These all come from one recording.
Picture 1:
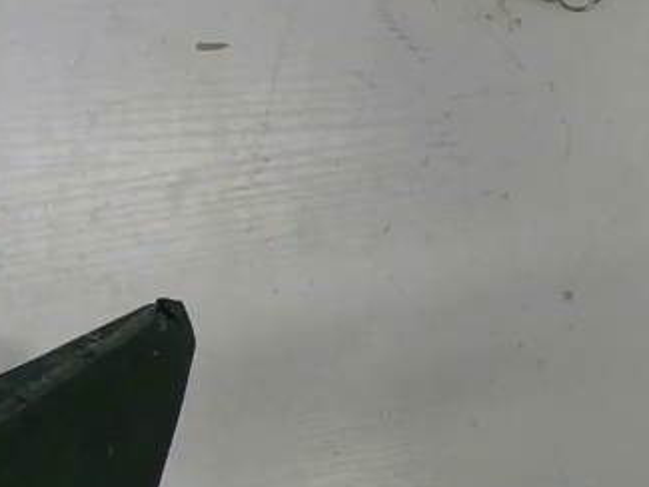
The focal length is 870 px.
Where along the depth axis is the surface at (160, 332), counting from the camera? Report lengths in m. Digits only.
0.145
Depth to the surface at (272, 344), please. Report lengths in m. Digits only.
0.368
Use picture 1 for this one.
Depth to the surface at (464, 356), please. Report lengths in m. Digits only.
0.372
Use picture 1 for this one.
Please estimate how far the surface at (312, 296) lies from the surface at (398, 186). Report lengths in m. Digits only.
0.059
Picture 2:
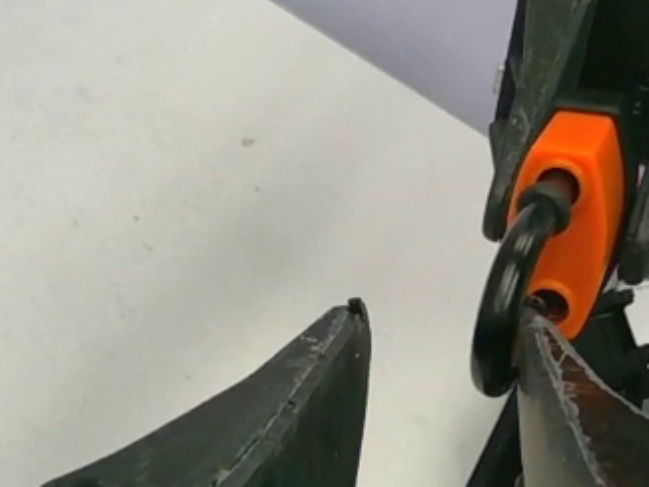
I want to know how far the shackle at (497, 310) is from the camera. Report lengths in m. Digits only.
0.140
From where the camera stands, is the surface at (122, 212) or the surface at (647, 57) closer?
surface at (647, 57)
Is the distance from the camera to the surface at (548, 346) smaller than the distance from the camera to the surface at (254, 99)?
yes
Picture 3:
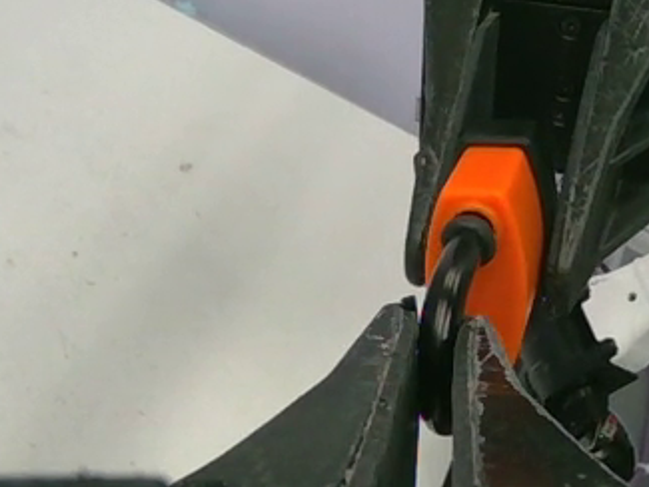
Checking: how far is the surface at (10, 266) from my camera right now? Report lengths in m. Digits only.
0.697
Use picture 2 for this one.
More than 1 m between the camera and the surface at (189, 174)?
no
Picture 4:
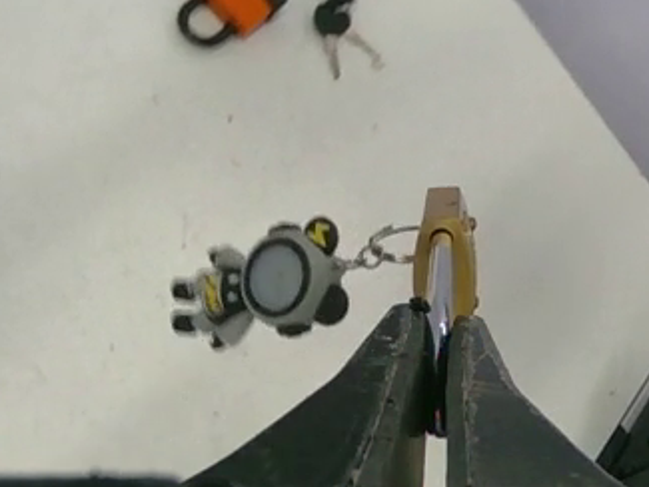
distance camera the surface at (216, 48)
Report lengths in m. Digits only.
0.562
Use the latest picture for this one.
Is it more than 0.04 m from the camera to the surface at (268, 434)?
yes
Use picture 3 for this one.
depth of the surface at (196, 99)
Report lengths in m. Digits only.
0.851
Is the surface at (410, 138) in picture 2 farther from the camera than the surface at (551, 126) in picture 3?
yes
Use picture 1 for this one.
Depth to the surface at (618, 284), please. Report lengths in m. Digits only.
0.376
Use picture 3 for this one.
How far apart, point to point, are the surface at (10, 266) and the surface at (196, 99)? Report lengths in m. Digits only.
0.247
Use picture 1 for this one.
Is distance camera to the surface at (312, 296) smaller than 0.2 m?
no
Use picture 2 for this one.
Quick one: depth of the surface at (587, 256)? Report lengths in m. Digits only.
0.167
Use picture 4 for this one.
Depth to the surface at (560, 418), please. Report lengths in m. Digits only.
0.593
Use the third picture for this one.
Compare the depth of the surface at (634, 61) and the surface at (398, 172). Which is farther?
surface at (398, 172)
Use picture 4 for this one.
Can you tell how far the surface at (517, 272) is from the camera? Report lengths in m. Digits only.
0.623
